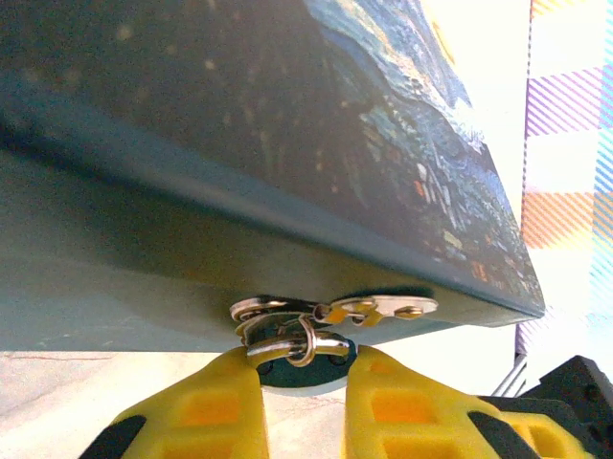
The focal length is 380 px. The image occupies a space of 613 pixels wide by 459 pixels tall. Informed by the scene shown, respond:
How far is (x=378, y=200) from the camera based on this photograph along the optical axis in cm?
6.8

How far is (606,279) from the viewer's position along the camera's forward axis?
0.536m

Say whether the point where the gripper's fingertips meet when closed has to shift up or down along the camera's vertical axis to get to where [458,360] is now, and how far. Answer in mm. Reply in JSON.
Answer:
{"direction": "down", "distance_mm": 100}

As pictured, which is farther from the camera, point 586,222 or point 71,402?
point 586,222

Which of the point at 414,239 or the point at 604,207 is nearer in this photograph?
the point at 414,239

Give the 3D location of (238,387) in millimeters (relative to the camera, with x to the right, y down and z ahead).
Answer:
(-12, 30, 71)

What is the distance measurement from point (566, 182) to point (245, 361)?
2.087 ft

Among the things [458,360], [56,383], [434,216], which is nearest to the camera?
[434,216]

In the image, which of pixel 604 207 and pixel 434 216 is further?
pixel 604 207

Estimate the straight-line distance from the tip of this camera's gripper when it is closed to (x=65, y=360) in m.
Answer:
0.088

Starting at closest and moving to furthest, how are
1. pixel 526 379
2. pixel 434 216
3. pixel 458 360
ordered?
pixel 434 216 < pixel 458 360 < pixel 526 379

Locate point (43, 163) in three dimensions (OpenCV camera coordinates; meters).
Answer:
(-0.022, -0.006, 0.031)

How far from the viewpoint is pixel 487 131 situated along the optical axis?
41.0cm

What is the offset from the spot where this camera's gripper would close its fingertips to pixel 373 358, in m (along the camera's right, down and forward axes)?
(0.015, -0.007, -0.011)

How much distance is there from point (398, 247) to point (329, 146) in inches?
0.87

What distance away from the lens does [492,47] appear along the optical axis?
40.8 centimetres

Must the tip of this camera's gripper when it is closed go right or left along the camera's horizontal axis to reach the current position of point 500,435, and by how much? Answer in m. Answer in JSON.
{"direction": "right", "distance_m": 0.030}

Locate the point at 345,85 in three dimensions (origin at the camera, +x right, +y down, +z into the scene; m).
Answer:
(0.009, -0.029, 0.074)

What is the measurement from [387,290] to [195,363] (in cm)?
11.7

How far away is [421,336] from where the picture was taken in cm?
32.3

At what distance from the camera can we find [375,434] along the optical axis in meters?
0.058

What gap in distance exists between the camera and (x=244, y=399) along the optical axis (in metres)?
0.069

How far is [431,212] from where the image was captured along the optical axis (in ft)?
0.282

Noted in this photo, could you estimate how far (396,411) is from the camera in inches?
2.60

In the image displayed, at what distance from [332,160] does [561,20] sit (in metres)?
0.681

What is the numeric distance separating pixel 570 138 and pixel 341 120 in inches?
24.87
